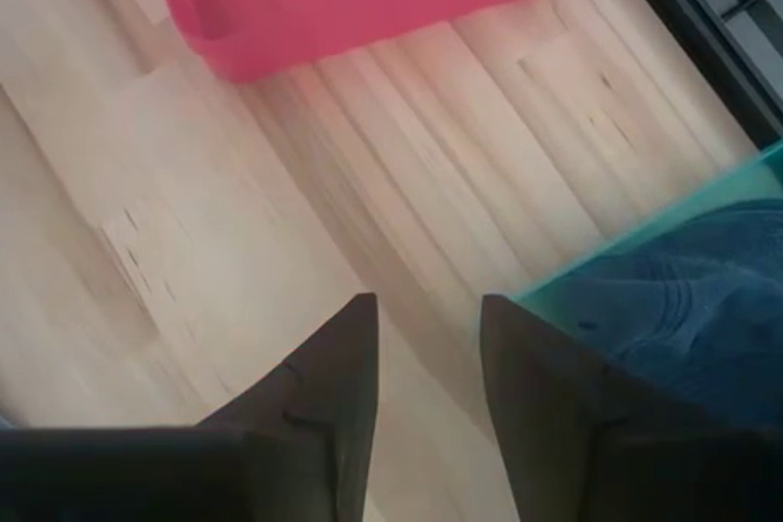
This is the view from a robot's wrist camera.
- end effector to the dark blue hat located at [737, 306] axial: 13 cm
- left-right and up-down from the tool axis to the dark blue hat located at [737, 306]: right by 16 cm, down by 7 cm
